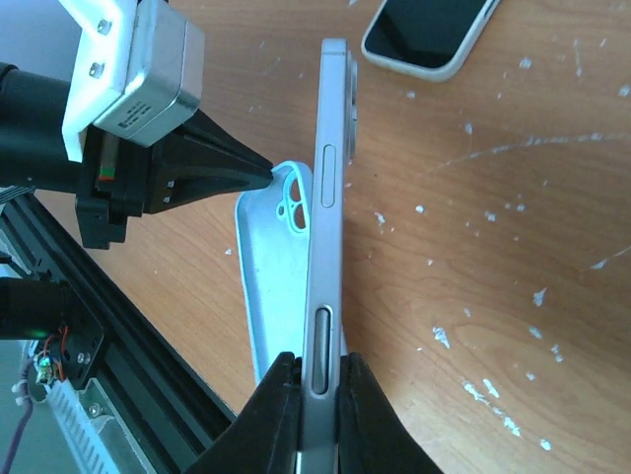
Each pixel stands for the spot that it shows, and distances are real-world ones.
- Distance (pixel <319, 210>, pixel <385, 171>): 0.174 metres
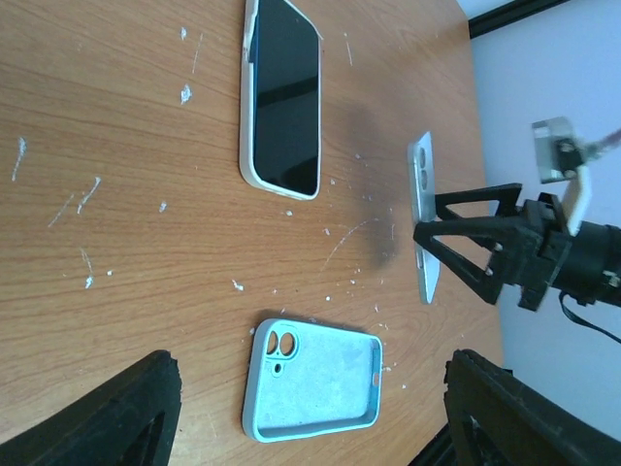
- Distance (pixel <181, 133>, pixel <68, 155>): 0.065 metres
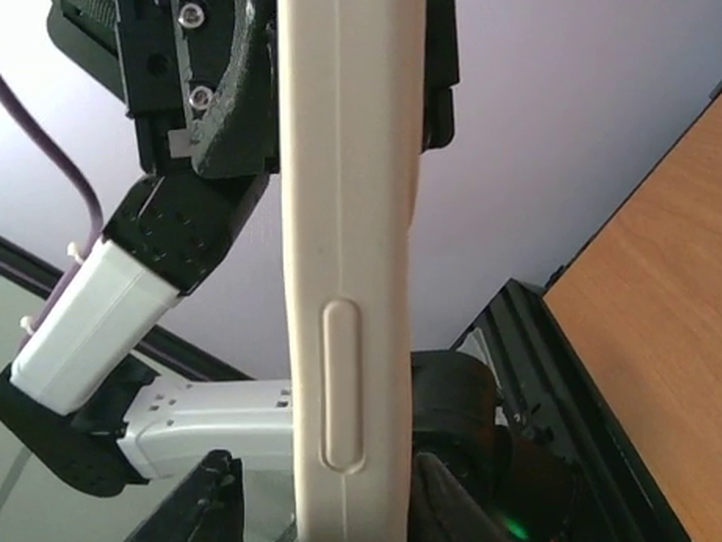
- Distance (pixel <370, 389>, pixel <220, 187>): 0.231 metres
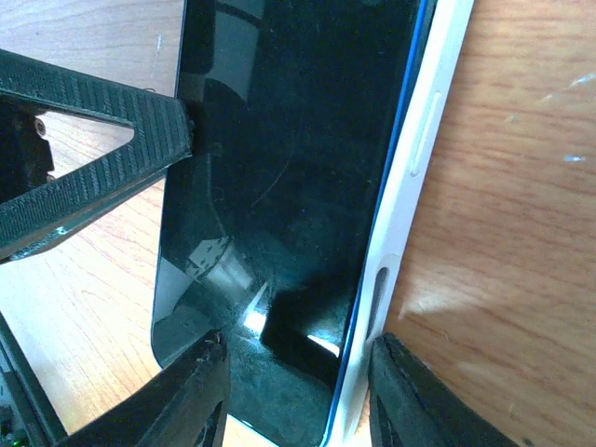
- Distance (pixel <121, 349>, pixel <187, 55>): 0.164 metres
